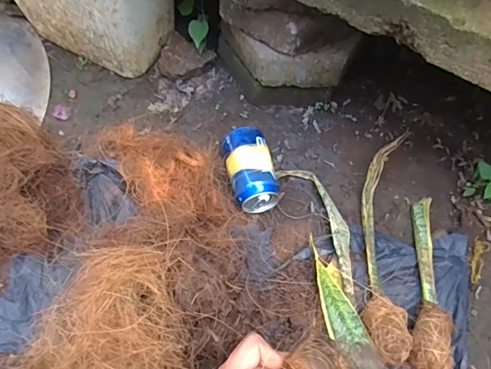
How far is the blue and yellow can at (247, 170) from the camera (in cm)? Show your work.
Edge pixels: (239, 127), (263, 212)
Actual size ≈ 12.8 cm
Size in the image = √((263 − 239)² + (212 − 127)²) = 88 px
Focal length ≈ 410 px
Depth = focal length × actual size / size in the image = 410 × 12.8 / 88 = 59.6 cm
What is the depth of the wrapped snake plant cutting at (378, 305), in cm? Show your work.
Edge pixels: (384, 145), (387, 363)
Actual size ≈ 30.3 cm
Size in the image = √((387 − 384)² + (363 − 145)²) = 218 px
Depth = focal length × actual size / size in the image = 410 × 30.3 / 218 = 57.0 cm
